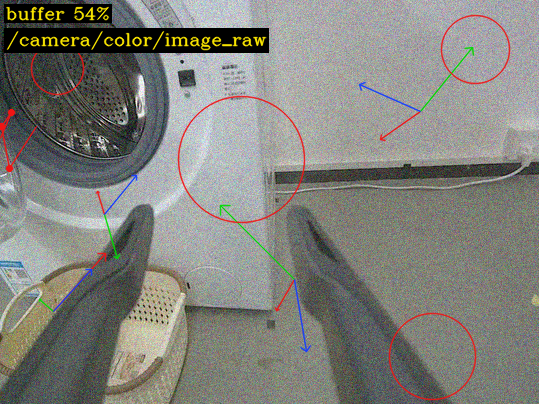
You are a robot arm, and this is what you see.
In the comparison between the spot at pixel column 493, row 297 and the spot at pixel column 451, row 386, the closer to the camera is the spot at pixel column 451, row 386.
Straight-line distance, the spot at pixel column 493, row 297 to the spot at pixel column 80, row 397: 0.833 m.
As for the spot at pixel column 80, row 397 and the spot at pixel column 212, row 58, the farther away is the spot at pixel column 212, row 58.
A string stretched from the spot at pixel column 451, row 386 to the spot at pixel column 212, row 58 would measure 0.619 m.
